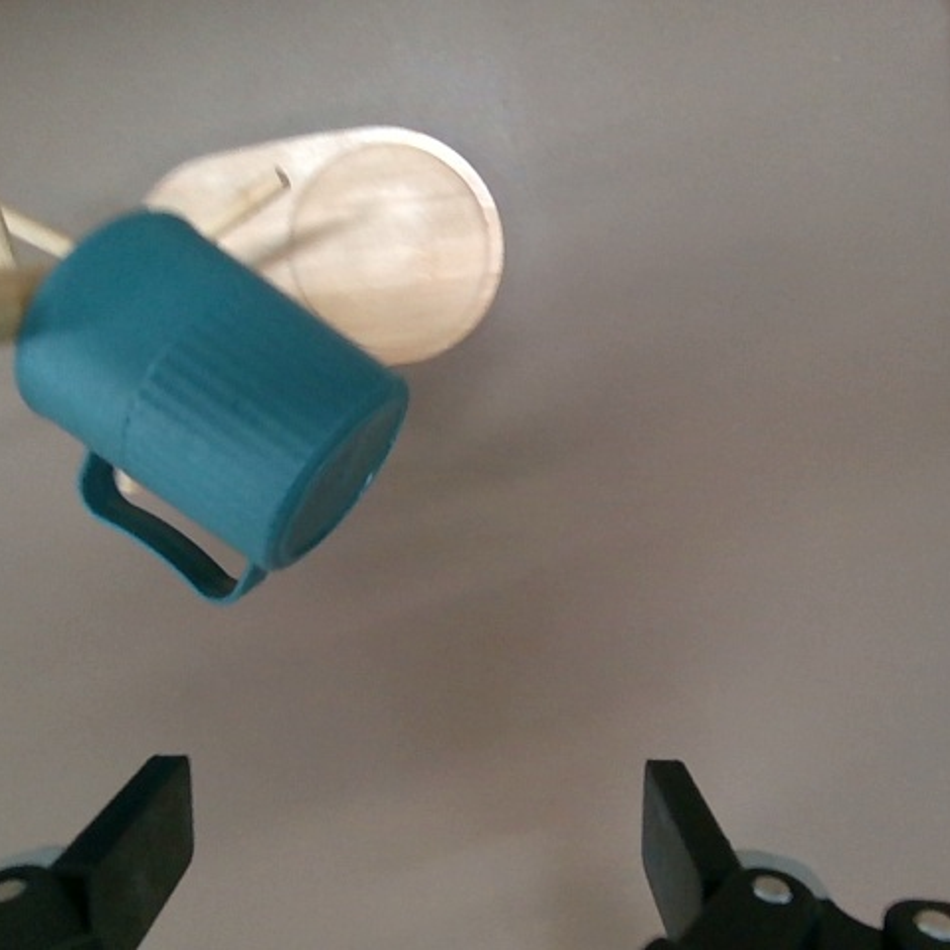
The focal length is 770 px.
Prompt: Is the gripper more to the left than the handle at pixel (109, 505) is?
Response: No.

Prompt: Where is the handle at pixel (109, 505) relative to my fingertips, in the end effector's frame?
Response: 4.7 in left, 1.8 in up, 4.4 in forward.

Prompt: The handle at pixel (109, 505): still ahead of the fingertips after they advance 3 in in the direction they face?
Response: Yes.

